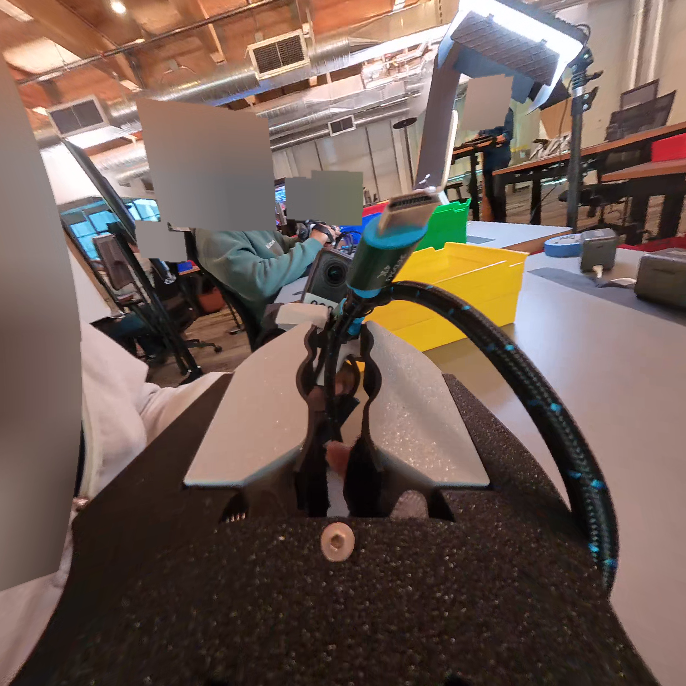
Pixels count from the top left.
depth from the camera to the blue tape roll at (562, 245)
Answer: 62.0 centimeters.
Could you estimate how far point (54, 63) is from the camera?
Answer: 352.5 centimeters.
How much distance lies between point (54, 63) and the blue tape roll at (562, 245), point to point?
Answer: 589.5 centimeters.
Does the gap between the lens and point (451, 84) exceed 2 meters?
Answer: Nope.
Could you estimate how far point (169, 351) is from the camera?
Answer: 283.4 centimeters.
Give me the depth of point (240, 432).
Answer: 7.4 centimeters.
